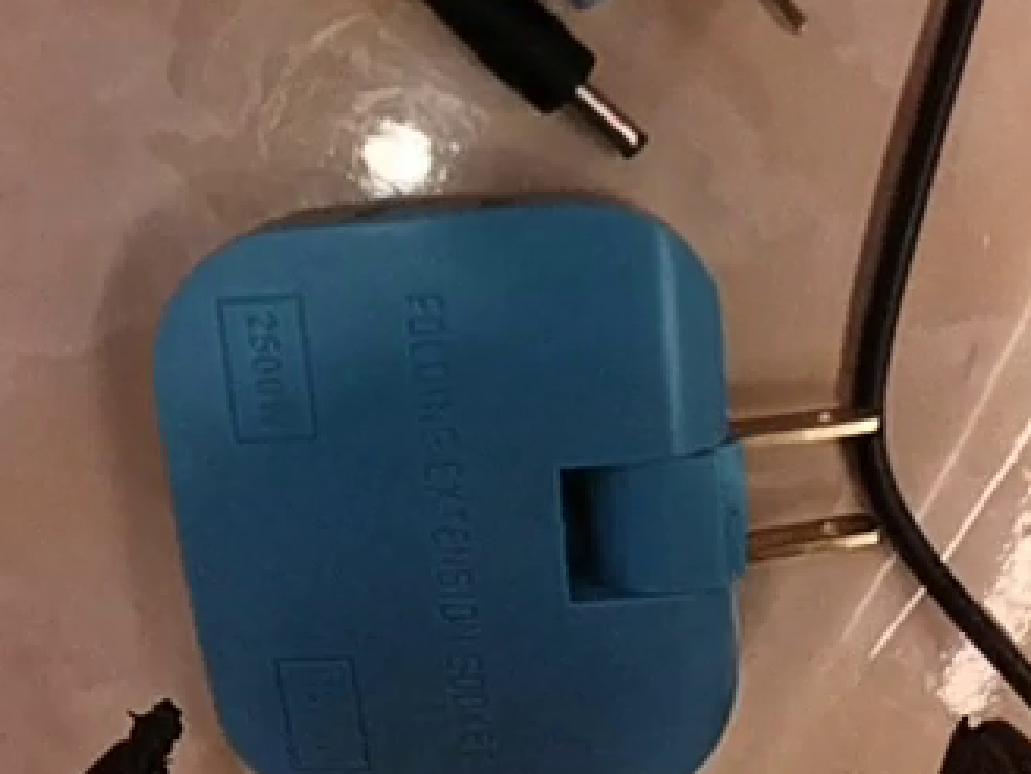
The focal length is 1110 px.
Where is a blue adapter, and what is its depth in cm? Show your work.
Pixel: (457, 476)
Edge pixels: (182, 546), (740, 476)
Size in the image = √((740 - 182)² + (546 - 476)²) = 562 px
Real size ≈ 5.7 cm
Depth = focal length × real size / size in the image = 1110 × 5.7 / 562 = 11.3 cm
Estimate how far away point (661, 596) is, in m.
0.107
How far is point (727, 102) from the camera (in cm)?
11.6
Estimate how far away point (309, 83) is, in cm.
11.6
